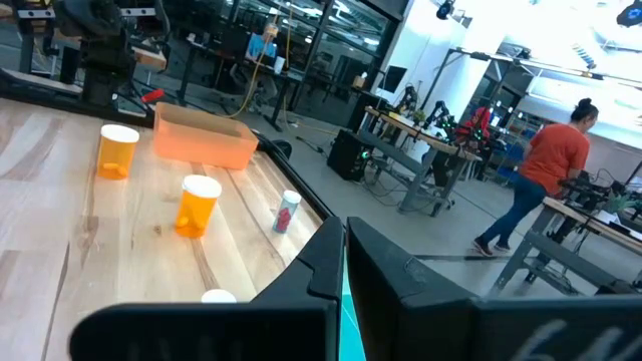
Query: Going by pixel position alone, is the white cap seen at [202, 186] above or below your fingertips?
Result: In the picture, the white cap seen at [202, 186] is above the fingertips.
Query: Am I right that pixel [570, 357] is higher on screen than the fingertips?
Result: No.
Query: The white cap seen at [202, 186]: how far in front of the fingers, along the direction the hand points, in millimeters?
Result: About 266 millimeters.
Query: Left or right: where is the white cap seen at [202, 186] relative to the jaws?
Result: The answer is left.
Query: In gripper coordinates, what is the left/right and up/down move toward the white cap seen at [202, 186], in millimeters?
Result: It's 151 millimeters left and 92 millimeters down.
